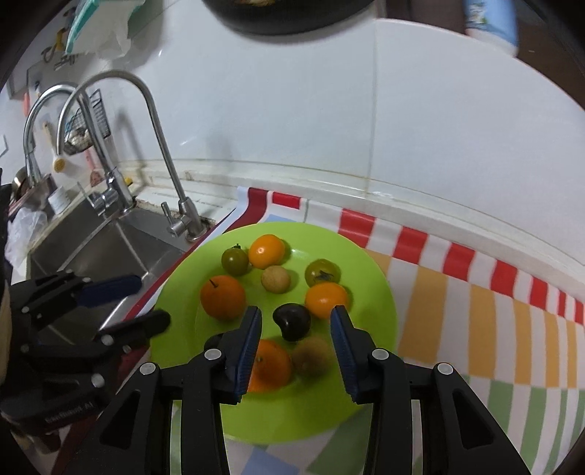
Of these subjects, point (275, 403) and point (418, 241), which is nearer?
point (275, 403)

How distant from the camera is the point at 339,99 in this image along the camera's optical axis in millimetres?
190

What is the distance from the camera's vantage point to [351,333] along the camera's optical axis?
0.091 metres

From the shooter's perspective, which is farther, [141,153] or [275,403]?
[141,153]

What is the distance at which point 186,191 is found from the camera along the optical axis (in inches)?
14.99

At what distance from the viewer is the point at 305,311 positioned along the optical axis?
170 millimetres

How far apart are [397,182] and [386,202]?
2.7 cm

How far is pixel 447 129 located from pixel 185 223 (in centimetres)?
33.3

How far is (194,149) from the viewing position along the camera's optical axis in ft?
1.082

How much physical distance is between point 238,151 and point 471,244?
13.08 inches

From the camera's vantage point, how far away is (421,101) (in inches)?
5.99

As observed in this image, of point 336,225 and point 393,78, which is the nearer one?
point 393,78

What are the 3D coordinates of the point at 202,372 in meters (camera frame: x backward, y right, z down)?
(-0.064, -0.032, 0.042)

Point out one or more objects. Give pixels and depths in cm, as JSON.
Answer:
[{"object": "striped cloth", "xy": [475, 322], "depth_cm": 16.5}, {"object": "dark plum", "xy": [291, 322], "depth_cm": 16.2}, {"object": "lime-green plate", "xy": [369, 292], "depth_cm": 18.8}]

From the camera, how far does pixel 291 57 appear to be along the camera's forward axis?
0.172 m

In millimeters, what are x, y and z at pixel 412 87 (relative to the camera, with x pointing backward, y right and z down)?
(-147, 108, -153)

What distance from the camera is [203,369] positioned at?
0.066m

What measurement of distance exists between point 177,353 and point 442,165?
309 mm
